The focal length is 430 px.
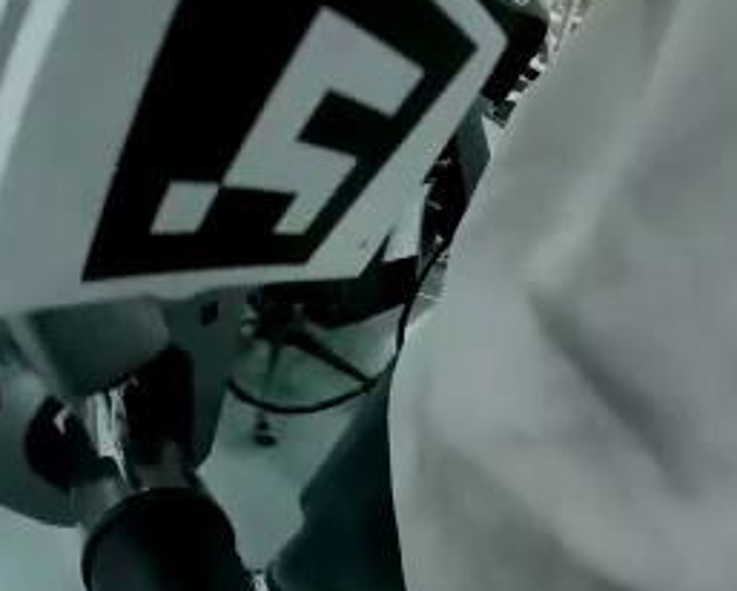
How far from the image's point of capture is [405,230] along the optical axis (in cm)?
93.9

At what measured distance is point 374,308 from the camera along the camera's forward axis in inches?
39.46

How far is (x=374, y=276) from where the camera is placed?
0.941 metres

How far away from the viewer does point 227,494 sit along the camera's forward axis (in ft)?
3.202

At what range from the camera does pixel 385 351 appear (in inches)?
63.38

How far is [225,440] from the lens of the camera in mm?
1098

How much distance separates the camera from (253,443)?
1124mm

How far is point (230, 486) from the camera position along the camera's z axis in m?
0.996
